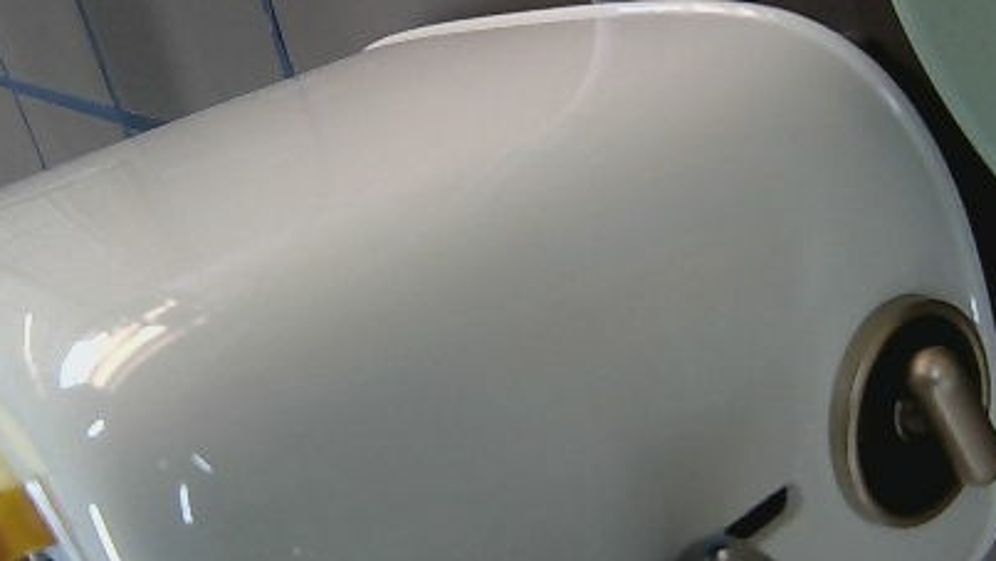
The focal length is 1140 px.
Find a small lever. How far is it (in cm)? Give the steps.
Location: (950, 406)
Edge pixels: (922, 350), (988, 482)
Apparent size = √((988 − 922)² + (482 − 350)²) = 148 px
Real size ≈ 2.4 cm
Depth = focal length × real size / apparent size = 1140 × 2.4 / 148 = 18.5 cm
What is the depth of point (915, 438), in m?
0.19
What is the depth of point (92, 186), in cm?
22.9
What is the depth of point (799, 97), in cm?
19.5
